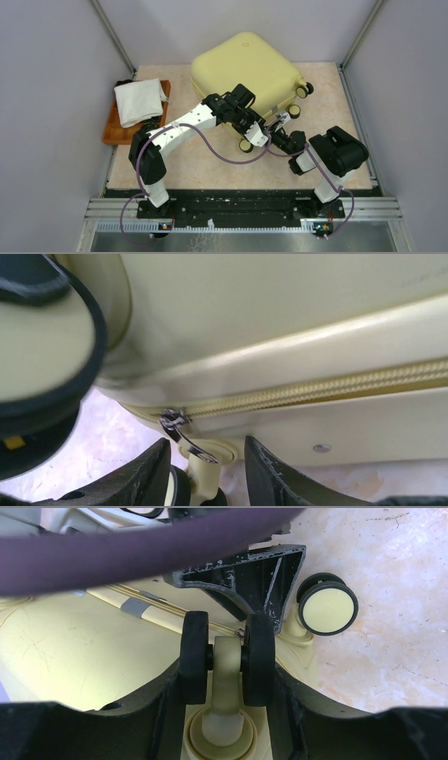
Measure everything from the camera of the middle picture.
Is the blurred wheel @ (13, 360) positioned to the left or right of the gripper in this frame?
left
